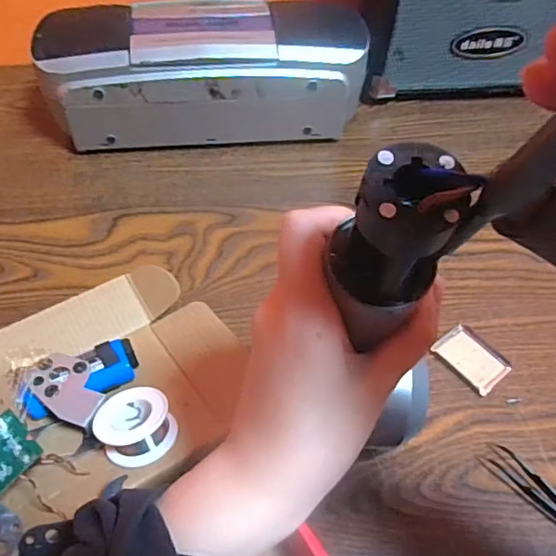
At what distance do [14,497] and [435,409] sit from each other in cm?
27.2

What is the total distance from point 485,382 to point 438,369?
0.107 feet

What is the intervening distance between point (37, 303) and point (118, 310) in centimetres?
6.6

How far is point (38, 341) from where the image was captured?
372 mm

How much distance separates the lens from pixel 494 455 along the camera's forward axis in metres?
0.345

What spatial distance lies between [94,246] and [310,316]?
0.304m

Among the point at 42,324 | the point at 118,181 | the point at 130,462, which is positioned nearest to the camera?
the point at 130,462

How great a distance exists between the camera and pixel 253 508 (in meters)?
0.200

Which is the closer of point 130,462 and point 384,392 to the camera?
point 384,392

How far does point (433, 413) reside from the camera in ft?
1.199

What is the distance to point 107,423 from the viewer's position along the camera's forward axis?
0.298m

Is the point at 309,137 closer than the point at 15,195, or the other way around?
the point at 15,195

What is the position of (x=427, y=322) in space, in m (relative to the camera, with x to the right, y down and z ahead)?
(0.058, 0.018, 0.210)

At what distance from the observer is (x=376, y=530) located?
1.033 ft

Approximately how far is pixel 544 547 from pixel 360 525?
112 millimetres

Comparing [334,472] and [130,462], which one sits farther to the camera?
[130,462]

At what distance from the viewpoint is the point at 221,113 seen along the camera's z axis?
1.599ft

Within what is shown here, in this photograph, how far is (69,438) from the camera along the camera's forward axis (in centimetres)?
31.6

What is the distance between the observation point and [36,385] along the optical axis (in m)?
0.324

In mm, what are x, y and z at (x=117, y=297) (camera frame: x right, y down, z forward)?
(-120, 16, 399)

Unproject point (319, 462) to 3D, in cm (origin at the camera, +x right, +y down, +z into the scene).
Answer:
(1.6, 7.2, 20.3)

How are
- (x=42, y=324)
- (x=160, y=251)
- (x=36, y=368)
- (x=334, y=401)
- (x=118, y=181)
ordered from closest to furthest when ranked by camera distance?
(x=334, y=401), (x=36, y=368), (x=42, y=324), (x=160, y=251), (x=118, y=181)

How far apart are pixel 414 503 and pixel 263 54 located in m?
0.367
